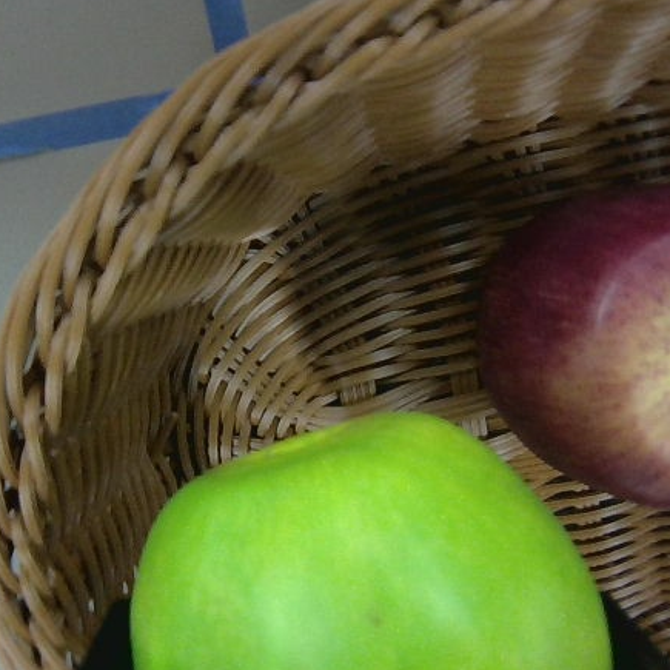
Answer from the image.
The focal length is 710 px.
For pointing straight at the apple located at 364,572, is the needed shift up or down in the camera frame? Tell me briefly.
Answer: Needs to go up.
